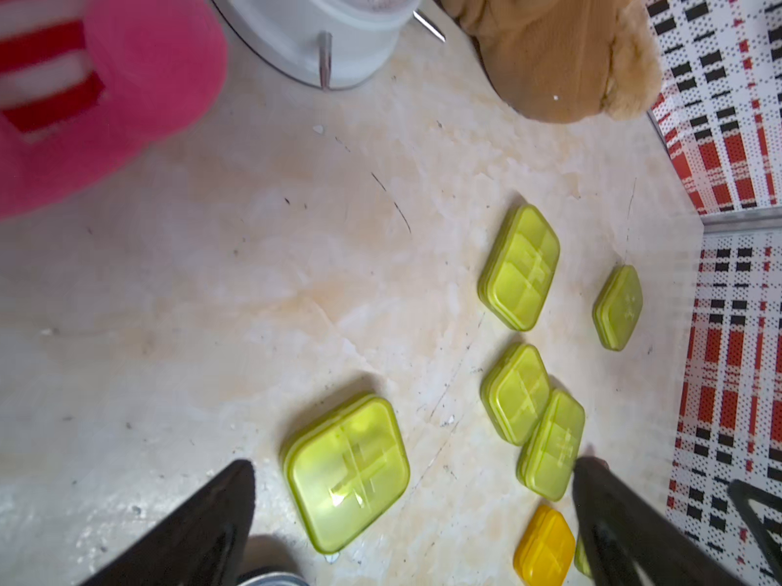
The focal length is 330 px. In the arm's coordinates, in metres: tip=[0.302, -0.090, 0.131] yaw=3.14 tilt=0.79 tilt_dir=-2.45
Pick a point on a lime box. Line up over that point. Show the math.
Lime box: pixel (347, 471)
Spot straight below the gripper: (281, 384)
Error right in the picture ≈ 0.033 m
Error up in the picture ≈ -0.050 m
Picture right, in the arm's axes = (cos(yaw), sin(yaw)) = (cos(3.14), sin(3.14)) = (-1.000, 0.002)
Picture up, in the arm's axes = (-sin(yaw), cos(yaw)) = (-0.002, -1.000)
Move = error right × picture right + error up × picture up = 0.033 × (-1.000, 0.002) + (-0.050) × (-0.002, -1.000) = (-0.033, 0.050) m
Target = tip + move = (0.302, -0.090) + (-0.033, 0.050) = (0.269, -0.040) m
Length of the move = √((-0.033)² + 0.050²) = 0.060 m
Lined up already (within 0.02 m)? 0.060 ≥ 0.02, so no
